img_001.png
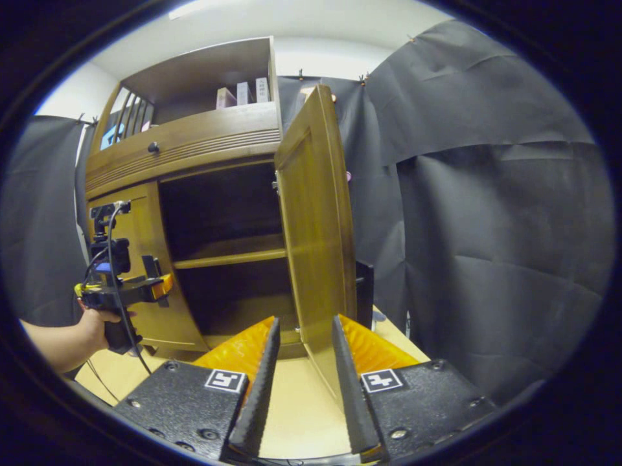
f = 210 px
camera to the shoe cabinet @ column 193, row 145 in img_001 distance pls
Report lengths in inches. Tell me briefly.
13.3 inches.
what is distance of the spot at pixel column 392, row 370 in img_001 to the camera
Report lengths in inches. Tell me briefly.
About 2.5 inches.
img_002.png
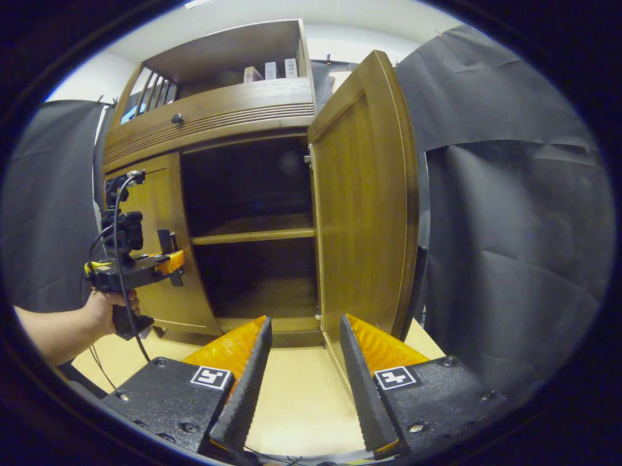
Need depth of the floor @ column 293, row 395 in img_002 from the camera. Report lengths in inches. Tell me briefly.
Estimated at 13.2 inches.
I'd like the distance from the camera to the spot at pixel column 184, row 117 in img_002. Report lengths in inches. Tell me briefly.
The depth is 11.8 inches.
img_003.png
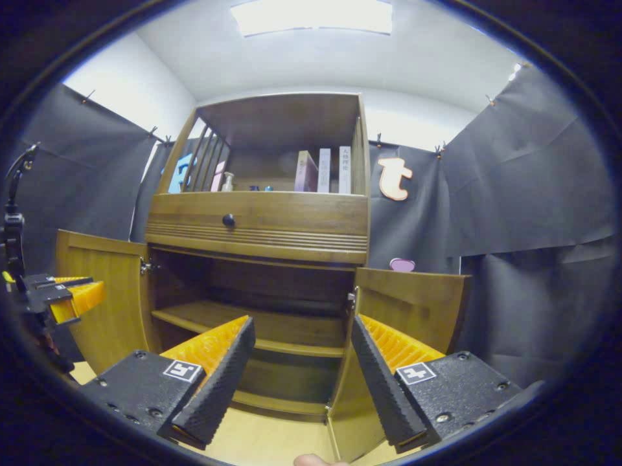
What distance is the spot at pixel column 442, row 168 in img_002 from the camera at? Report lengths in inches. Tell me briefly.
About 29.8 inches from the camera.
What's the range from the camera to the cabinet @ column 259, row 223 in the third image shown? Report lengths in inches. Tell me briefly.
That's 15.4 inches.
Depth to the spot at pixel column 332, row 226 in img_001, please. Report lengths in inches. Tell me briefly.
Depth: 6.1 inches.
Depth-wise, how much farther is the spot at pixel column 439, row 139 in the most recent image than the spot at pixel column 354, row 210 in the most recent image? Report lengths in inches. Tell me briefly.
31.8 inches, approximately.
